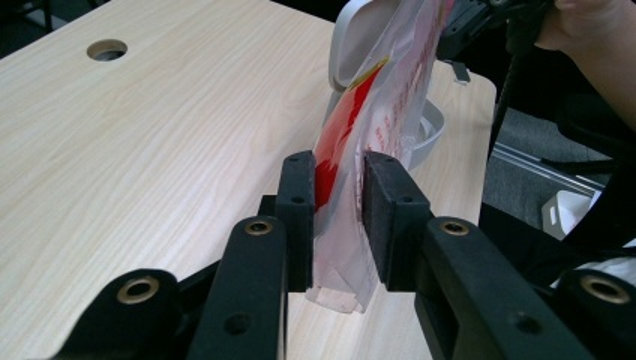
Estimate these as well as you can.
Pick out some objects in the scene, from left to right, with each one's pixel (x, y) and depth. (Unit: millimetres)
white plastic container: [431, 128]; 297 mm
white plastic container: [560, 215]; 1035 mm

